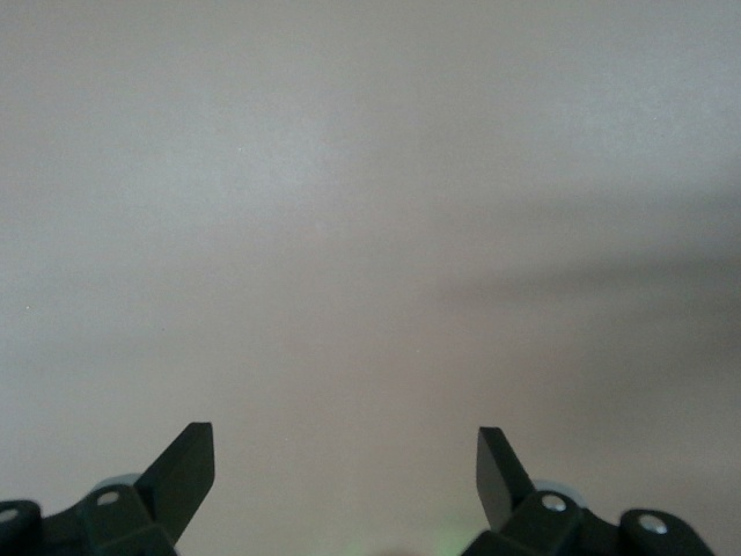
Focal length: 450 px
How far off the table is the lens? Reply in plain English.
It's 22.4 in up.

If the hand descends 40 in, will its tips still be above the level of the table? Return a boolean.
false

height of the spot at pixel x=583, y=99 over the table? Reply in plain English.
It's 0.0 in up.

